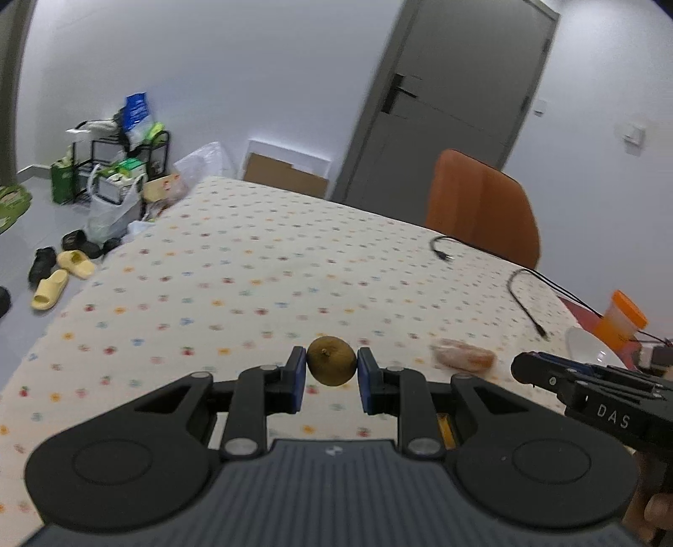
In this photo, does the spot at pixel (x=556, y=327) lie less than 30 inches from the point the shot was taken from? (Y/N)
Y
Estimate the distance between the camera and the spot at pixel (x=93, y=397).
approximately 5.6 inches
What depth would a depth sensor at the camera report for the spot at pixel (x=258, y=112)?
approximately 57.6 inches
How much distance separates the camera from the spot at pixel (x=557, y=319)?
approximately 18.1 inches
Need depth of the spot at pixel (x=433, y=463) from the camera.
approximately 2.1 inches
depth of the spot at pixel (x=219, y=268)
approximately 11.2 inches
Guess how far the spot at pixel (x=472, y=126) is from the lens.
approximately 58.7 inches
